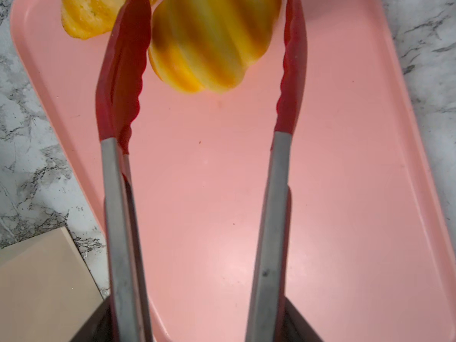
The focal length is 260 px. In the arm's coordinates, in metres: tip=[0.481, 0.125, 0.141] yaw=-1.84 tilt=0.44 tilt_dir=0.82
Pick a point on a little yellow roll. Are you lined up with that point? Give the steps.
Little yellow roll: pixel (214, 18)
Spot straight below the gripper: (254, 191)
Gap right in the picture ≈ -0.018 m
Gap up in the picture ≈ 0.106 m
Picture right, in the arm's axes = (cos(yaw), sin(yaw)) = (cos(-1.84), sin(-1.84)) = (-0.266, -0.964)
Picture up, in the arm's axes = (-sin(yaw), cos(yaw)) = (0.964, -0.266)
Move = gap right × picture right + gap up × picture up = -0.018 × (-0.266, -0.964) + 0.106 × (0.964, -0.266) = (0.107, -0.011) m
New position = tip + move = (0.481, 0.125) + (0.107, -0.011) = (0.588, 0.114) m
Distance to move = √(0.107² + (-0.011)²) = 0.108 m
Lined up (within 0.02 m)? 0.108 ≥ 0.02, so no
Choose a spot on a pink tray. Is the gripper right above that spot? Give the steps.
Pink tray: pixel (376, 290)
Spot straight below the gripper: (254, 191)
Gap right in the picture ≈ 0.092 m
Gap up in the picture ≈ -0.061 m
Picture right, in the arm's axes = (cos(yaw), sin(yaw)) = (cos(-1.84), sin(-1.84)) = (-0.266, -0.964)
Picture up, in the arm's axes = (-sin(yaw), cos(yaw)) = (0.964, -0.266)
Move = gap right × picture right + gap up × picture up = 0.092 × (-0.266, -0.964) + (-0.061) × (0.964, -0.266) = (-0.083, -0.072) m
New position = tip + move = (0.481, 0.125) + (-0.083, -0.072) = (0.398, 0.053) m
Distance to move = √((-0.083)² + (-0.072)²) = 0.110 m
Lined up (within 0.02 m)? 0.110 ≥ 0.02, so no
